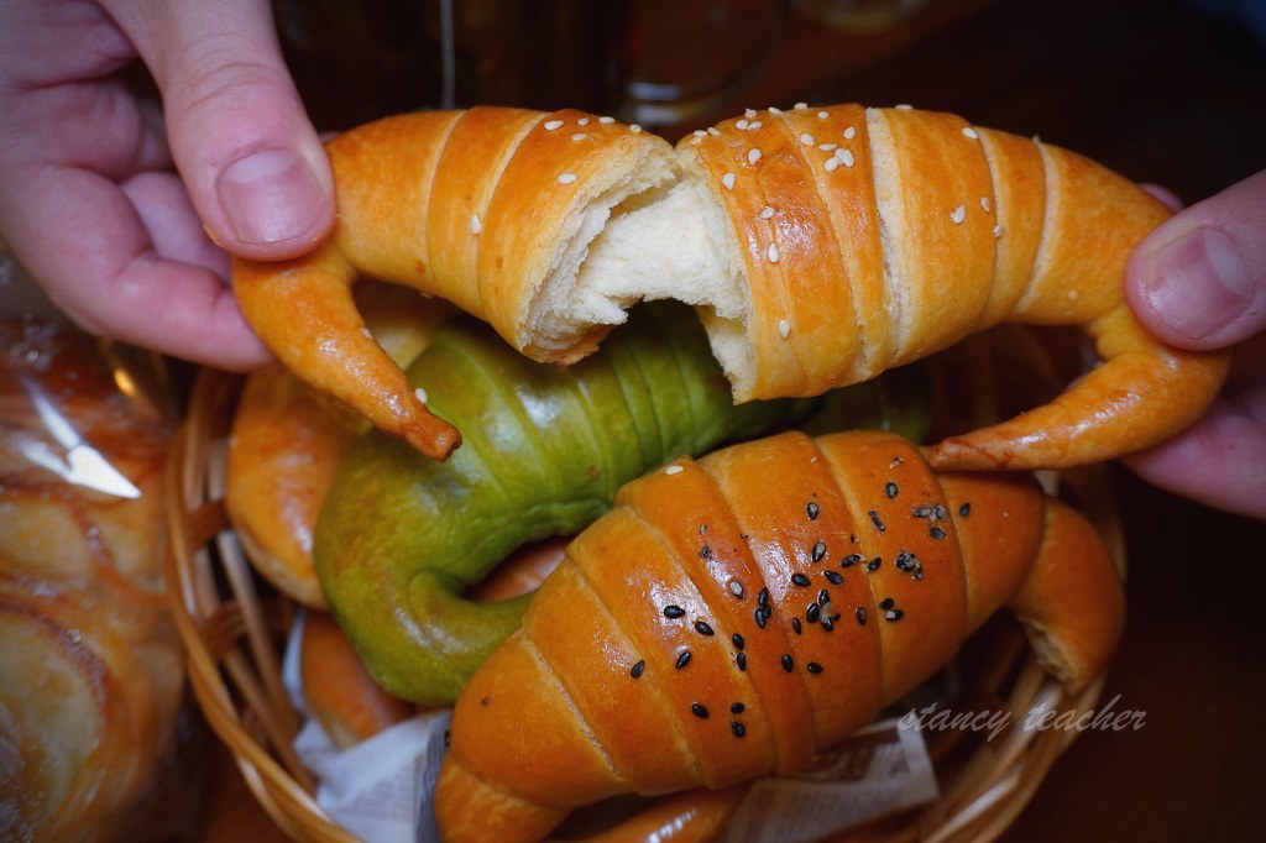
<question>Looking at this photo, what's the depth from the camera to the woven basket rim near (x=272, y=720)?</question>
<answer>24.6 cm.</answer>
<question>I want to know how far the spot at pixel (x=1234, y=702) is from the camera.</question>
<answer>25.8 cm.</answer>
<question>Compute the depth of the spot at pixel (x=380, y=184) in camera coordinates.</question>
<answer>20.3 cm.</answer>
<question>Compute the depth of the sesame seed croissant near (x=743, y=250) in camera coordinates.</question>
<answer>18.3 cm.</answer>
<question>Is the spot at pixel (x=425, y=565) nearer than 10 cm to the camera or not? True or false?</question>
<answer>False.</answer>
